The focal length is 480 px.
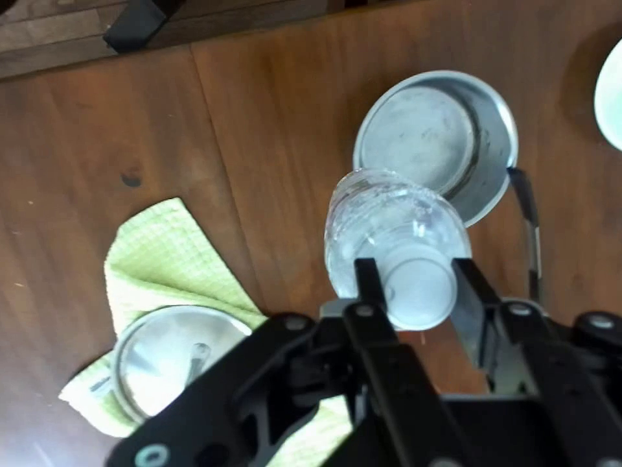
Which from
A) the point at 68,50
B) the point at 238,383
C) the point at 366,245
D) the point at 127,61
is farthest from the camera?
the point at 68,50

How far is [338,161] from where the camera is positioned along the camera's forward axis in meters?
0.522

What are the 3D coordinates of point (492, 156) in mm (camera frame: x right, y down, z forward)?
(186, -79, 480)

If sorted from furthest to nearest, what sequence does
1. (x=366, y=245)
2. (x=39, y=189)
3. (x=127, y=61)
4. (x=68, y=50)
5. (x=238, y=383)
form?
(x=68, y=50) → (x=39, y=189) → (x=127, y=61) → (x=366, y=245) → (x=238, y=383)

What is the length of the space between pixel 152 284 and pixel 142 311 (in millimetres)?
36

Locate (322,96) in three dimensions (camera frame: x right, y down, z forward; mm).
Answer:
(13, -143, 497)

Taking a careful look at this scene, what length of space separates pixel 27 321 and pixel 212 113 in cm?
32.4

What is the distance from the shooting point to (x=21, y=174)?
0.505 m

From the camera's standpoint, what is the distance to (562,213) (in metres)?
0.563

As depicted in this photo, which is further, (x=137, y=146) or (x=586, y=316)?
(x=137, y=146)

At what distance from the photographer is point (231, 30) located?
4.026 feet

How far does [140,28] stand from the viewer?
1092 mm

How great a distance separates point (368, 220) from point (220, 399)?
12.2 centimetres

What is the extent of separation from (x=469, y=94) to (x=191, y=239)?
0.330 meters

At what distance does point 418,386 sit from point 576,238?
0.575 m

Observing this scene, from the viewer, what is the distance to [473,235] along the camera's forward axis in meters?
0.563

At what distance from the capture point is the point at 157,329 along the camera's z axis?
0.560 metres

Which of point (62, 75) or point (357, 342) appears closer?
point (357, 342)

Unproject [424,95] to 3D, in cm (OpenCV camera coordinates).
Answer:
(11.9, -14.4, 49.2)

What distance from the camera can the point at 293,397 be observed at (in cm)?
12.0

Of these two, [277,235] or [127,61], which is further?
[277,235]

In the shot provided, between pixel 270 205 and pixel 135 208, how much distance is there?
0.476ft

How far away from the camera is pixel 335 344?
0.120 meters
